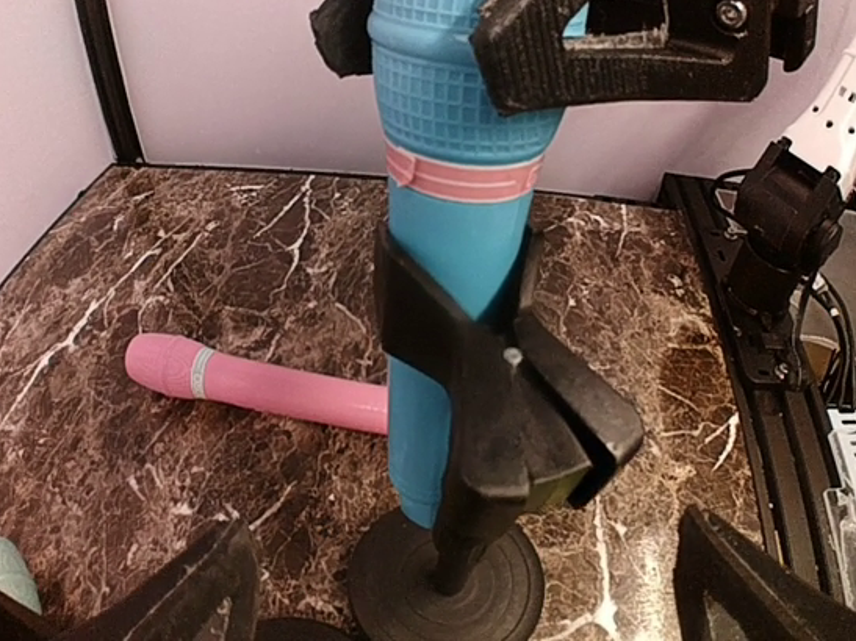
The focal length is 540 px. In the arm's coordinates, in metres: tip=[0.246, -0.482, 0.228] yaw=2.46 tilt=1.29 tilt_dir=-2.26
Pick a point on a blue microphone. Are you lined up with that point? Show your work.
Blue microphone: at (437, 204)
Going straight down, the gripper lands: below the picture
Error right in the picture ≈ -0.007 m
Error up in the picture ≈ 0.059 m
Picture right, in the arm's axes = (cos(yaw), sin(yaw)) = (cos(2.46), sin(2.46)) = (-0.777, 0.630)
Picture up, in the arm's axes = (-sin(yaw), cos(yaw)) = (-0.630, -0.777)
Move = error right · picture right + error up · picture up = -0.007 · (-0.777, 0.630) + 0.059 · (-0.630, -0.777) = (-0.032, -0.050) m
New position = tip + move = (0.246, -0.482) + (-0.032, -0.050) = (0.214, -0.532) m
Distance to move = √((-0.032)² + (-0.050)²) = 0.059 m
Lined up (within 0.02 m)? 0.059 ≥ 0.02, so no
